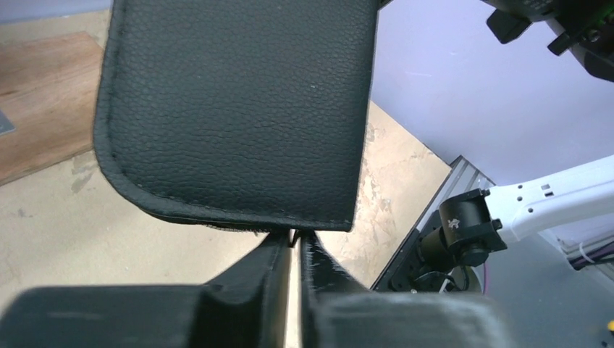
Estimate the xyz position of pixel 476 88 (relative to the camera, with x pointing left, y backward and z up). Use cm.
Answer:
(-32.5, -60.9, 17.5)

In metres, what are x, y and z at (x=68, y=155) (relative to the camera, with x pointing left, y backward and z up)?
(0.321, -0.405, 0.028)

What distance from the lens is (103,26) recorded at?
570 mm

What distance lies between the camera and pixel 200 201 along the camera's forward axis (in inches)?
3.82

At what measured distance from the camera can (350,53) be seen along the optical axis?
0.12 m

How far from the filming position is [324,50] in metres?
0.11

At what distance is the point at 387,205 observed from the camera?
1.833 feet

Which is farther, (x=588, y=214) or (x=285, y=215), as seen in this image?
(x=588, y=214)

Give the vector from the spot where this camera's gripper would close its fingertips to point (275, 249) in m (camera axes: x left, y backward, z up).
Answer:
(0.004, 0.045, 0.000)

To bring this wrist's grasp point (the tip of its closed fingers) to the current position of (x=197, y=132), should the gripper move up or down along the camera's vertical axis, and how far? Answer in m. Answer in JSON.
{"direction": "up", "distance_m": 0.038}

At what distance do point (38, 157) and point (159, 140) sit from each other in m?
0.42

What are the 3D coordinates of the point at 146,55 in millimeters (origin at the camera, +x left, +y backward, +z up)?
(51, -95, 38)

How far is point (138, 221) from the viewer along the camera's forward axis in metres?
0.40

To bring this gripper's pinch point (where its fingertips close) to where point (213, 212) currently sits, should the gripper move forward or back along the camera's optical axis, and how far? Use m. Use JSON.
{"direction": "back", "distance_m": 0.050}

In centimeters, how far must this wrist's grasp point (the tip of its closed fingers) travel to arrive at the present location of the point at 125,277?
30.9

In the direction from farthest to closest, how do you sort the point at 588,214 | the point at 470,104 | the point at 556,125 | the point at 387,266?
the point at 470,104, the point at 556,125, the point at 387,266, the point at 588,214

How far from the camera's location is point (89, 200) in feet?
1.28

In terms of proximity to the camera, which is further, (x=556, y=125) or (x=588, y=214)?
(x=556, y=125)

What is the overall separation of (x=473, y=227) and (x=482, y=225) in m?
0.01

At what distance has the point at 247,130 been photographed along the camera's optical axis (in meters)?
0.10

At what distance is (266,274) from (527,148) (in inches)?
27.28

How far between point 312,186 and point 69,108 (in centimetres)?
49.0

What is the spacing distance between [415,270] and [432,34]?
44.8 centimetres

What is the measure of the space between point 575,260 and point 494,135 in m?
0.30

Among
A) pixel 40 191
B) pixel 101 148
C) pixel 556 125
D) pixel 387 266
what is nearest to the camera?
pixel 101 148

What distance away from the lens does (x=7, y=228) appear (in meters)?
0.34

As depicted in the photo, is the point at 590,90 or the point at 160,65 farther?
the point at 590,90
